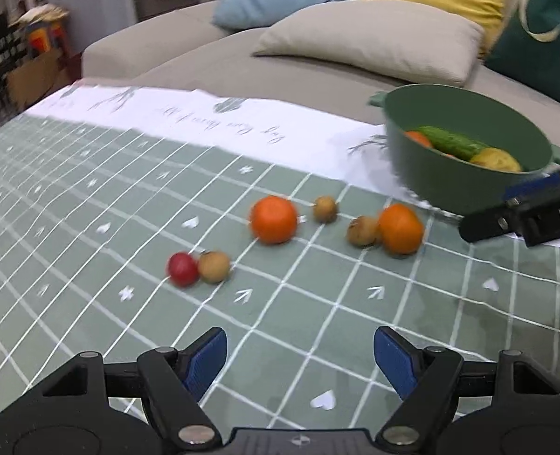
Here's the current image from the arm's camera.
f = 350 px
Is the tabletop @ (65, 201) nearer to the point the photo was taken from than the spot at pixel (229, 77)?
Yep.
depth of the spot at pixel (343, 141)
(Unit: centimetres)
The camera is 42.9 centimetres from the spot at pixel (343, 141).
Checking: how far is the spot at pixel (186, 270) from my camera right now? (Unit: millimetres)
It's roughly 272 millimetres from the lens.
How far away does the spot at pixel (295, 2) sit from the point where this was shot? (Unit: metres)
It's roughly 0.873 metres from the lens.
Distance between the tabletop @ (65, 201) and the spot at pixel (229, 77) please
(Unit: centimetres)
About 39.3 centimetres, straight-line.
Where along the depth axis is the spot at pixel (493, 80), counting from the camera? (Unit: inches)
Maybe 23.1 inches.
